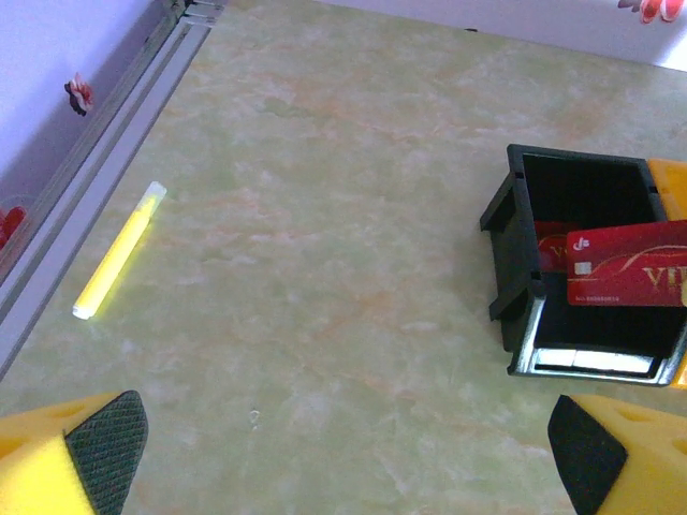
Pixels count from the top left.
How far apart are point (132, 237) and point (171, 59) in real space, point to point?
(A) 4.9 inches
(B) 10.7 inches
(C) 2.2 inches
B
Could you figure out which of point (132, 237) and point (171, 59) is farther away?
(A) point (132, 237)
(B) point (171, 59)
B
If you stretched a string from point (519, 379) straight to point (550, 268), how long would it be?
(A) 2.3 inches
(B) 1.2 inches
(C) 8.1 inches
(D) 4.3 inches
D
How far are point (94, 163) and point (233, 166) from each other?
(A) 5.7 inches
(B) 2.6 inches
A
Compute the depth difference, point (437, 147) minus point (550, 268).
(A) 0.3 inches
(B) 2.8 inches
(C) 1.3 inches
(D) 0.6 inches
B
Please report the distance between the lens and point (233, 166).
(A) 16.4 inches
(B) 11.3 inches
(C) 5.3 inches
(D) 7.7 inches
A
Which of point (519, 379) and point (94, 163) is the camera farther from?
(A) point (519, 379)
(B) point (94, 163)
B
